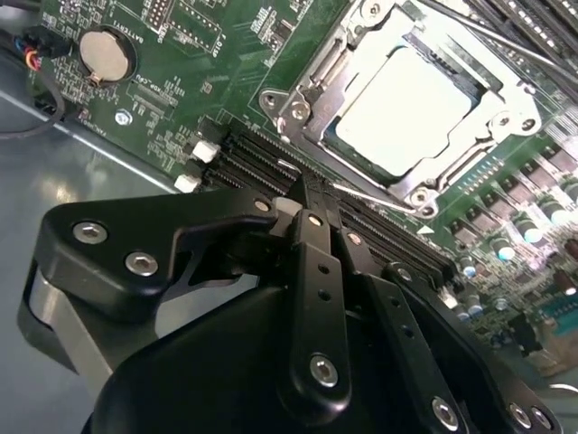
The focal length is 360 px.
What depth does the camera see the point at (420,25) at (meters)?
Estimated at 0.129 m.
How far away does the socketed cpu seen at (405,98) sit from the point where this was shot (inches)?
It's roughly 5.5 in from the lens.
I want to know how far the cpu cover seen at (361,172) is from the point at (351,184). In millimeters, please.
Best guess: 11 mm.
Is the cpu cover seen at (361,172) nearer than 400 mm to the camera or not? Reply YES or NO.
YES
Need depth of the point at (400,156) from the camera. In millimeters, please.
Depth: 155 mm.
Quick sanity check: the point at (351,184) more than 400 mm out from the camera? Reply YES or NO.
NO
